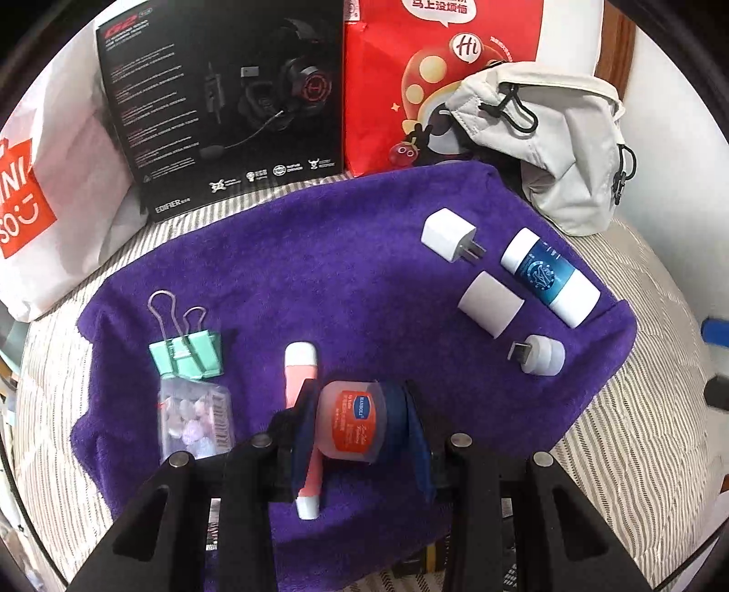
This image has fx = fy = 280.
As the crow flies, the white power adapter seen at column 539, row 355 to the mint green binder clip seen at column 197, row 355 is 7 inches.
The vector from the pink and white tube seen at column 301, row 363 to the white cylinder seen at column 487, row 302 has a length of 4 inches.
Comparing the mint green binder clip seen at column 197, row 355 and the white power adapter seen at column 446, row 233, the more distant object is the white power adapter.
